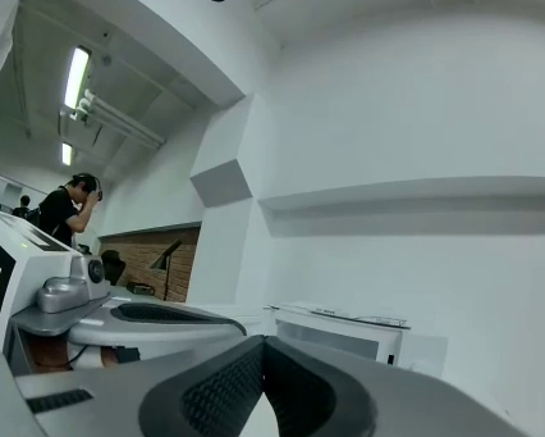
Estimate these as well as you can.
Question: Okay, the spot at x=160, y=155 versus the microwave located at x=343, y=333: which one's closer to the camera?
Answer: The microwave located at x=343, y=333.

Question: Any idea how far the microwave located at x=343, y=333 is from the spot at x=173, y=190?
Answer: 179 cm.

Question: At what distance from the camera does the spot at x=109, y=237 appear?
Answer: 338 cm.

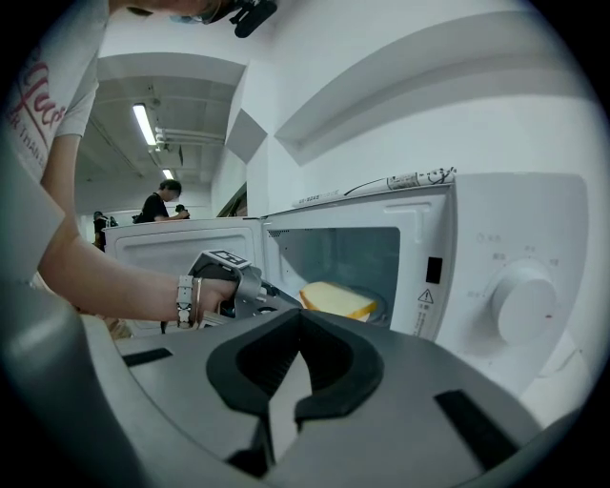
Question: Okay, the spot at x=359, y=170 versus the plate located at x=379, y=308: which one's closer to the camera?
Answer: The plate located at x=379, y=308.

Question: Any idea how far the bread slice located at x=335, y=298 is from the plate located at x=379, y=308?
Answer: 10 cm.

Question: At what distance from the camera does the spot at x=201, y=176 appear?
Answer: 357 cm.

